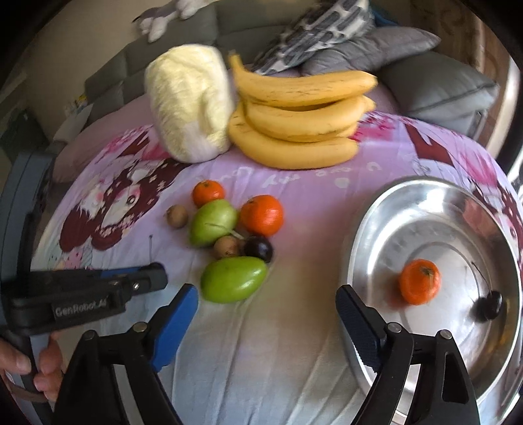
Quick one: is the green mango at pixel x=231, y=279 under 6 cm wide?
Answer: Yes.
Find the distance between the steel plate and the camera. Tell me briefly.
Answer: 16.7 cm or so.
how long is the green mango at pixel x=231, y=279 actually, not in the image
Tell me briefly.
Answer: 5.1 cm or so.
